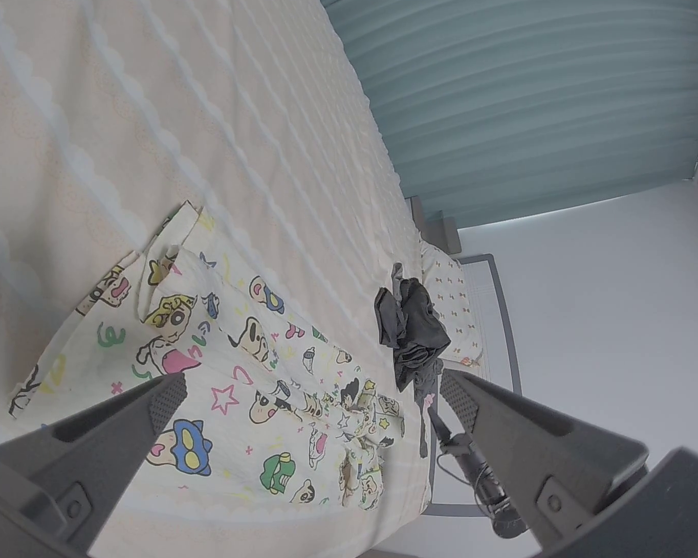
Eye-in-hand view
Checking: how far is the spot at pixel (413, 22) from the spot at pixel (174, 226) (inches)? 55.3
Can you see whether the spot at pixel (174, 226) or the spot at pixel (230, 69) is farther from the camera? spot at pixel (230, 69)
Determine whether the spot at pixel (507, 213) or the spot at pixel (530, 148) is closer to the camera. spot at pixel (530, 148)
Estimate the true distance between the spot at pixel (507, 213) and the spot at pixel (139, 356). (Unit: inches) 86.0
